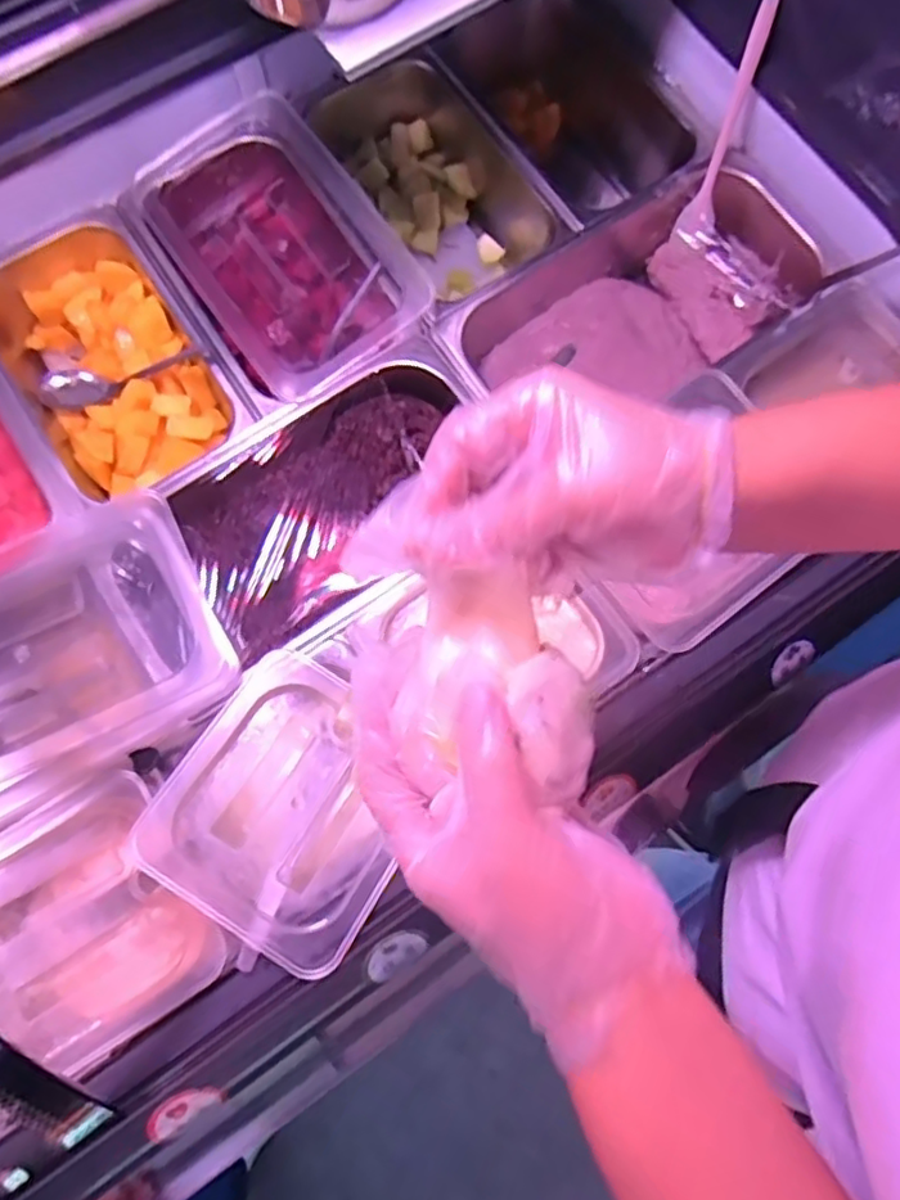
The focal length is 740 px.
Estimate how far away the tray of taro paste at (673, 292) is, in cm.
65.8
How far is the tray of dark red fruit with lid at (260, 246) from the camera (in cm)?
65.0
